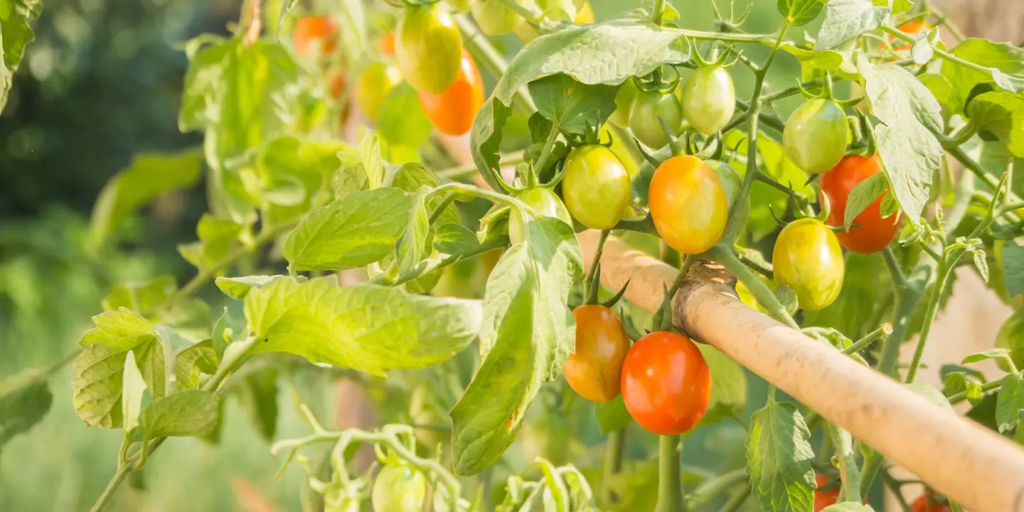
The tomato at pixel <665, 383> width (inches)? 1.4 in
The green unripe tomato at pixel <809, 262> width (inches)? 1.1 in
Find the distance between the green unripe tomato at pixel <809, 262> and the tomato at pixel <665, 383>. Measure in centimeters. 7.3 cm
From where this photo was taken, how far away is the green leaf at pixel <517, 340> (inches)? 17.5 in
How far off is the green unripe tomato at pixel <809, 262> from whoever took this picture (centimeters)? 48.6 cm
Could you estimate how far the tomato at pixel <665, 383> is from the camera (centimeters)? 50.0 cm
